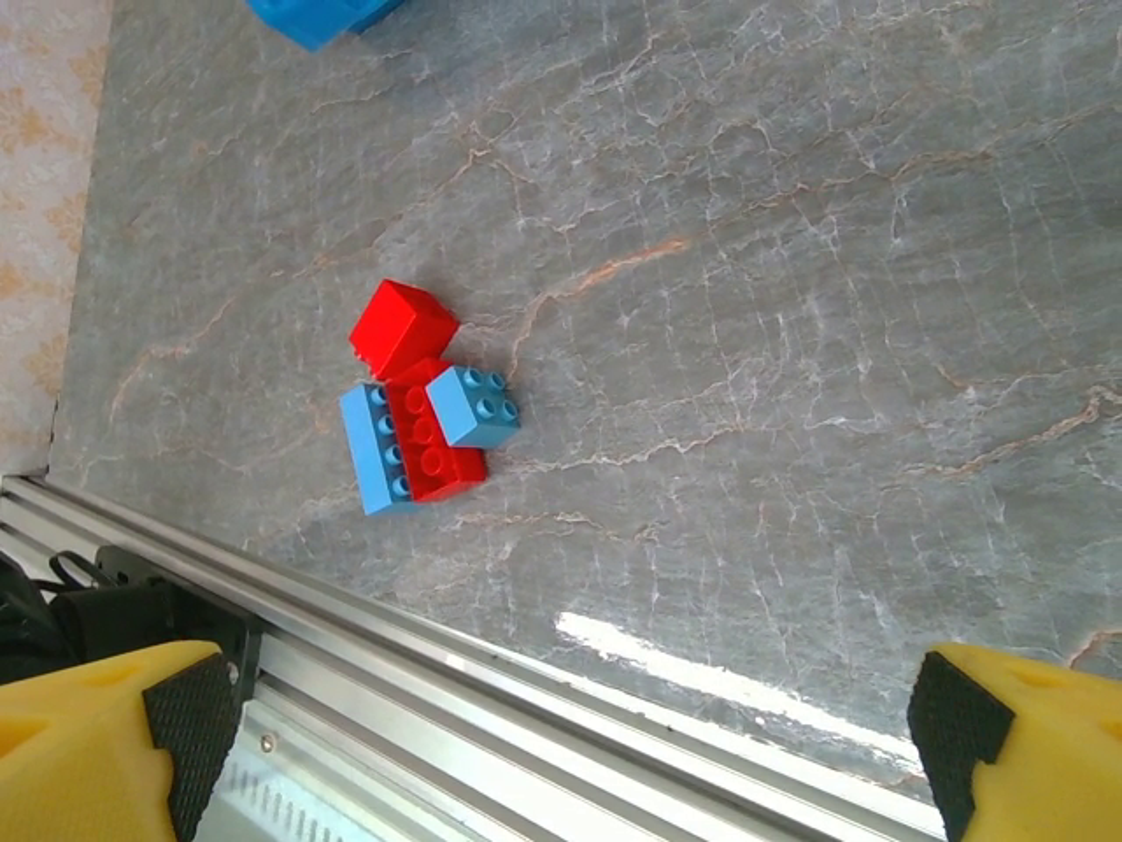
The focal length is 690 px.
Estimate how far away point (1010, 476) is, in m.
0.221
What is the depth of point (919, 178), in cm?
24.2
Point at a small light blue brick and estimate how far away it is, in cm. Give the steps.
Pixel: (477, 416)
Endpoints: (457, 366), (491, 447)
Apparent size = sqrt((491 - 457)^2 + (447 - 366)^2) = 88 px
Actual size: about 4.1 cm
Distance = focal length * actual size / apparent size = 690 * 4.1 / 88 = 32.1 cm
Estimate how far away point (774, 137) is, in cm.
27.1
